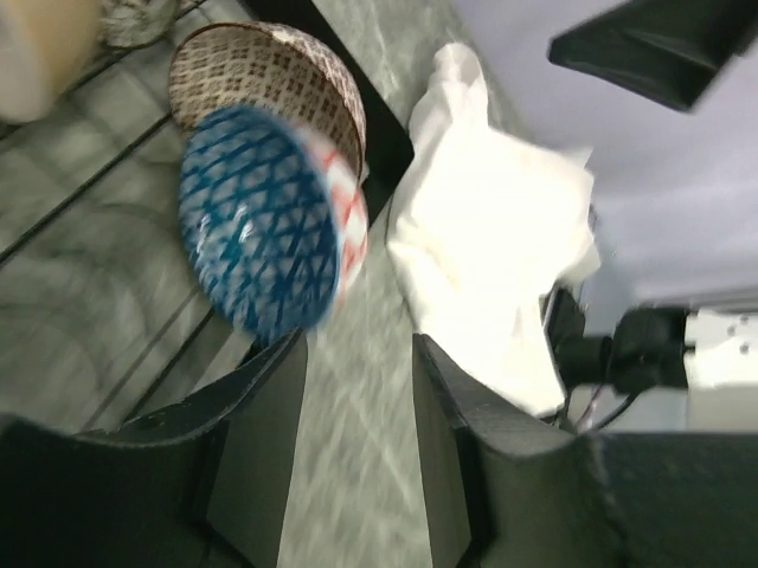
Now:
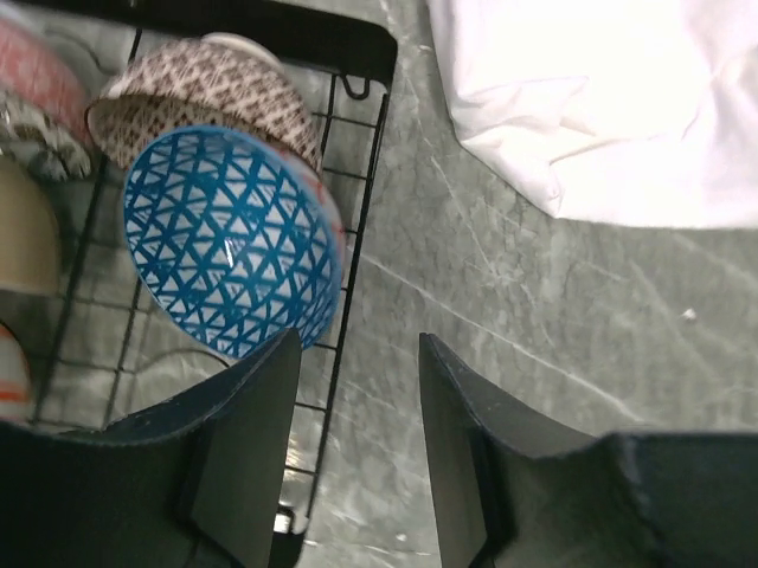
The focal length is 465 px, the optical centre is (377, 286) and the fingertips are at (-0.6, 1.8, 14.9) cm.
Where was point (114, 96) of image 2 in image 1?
[279, 40]
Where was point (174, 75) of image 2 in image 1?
[328, 63]
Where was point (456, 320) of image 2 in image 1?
[330, 371]
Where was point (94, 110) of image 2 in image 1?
[241, 30]
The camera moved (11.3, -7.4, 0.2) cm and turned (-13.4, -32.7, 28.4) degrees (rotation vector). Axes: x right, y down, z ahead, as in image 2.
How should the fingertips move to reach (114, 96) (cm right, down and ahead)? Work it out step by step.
Same point in image 1: (279, 40)
Lens distortion: small
Corrected for the turn = (279, 40) rotated by (13.4, 32.7, -28.4) degrees = (395, -85)
Parallax in x = 395 - 114 = 281 px
Pixels from centre = 395 - 377 = 18 px
Depth = (focal length × move right - pixels from centre × move ahead) / parallax = (465 × 11.3 - 18 × 0.2) / 281 = (5254.5 - 3.6) / 281 = 5250.9 / 281 = 18.7 cm
Right of the camera ≈ -10.7 cm
Down from the camera ≈ -7.8 cm
From the fingertips = (right, down, depth) - fingertips = (-10.7, -7.8, 18.7) - (-0.6, 1.8, 14.9) = (-10.1, -9.6, 3.8) cm
Between the fingers? no
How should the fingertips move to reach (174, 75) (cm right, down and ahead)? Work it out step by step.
Same point in image 1: (328, 63)
Lens distortion: small
Corrected for the turn = (328, 63) rotated by (13.4, 32.7, -28.4) degrees = (453, -109)
Parallax in x = 453 - 174 = 279 px
Pixels from centre = 453 - 377 = 76 px
Depth = (focal length × move right - pixels from centre × move ahead) / parallax = (465 × 11.3 - 76 × 0.2) / 279 = (5254.5 - 15.2) / 279 = 5239.3 / 279 = 18.8 cm
Right of the camera ≈ -8.3 cm
Down from the camera ≈ -8.6 cm
From the fingertips = (right, down, depth) - fingertips = (-8.3, -8.6, 18.8) - (-0.6, 1.8, 14.9) = (-7.7, -10.4, 3.9) cm
Between the fingers? no
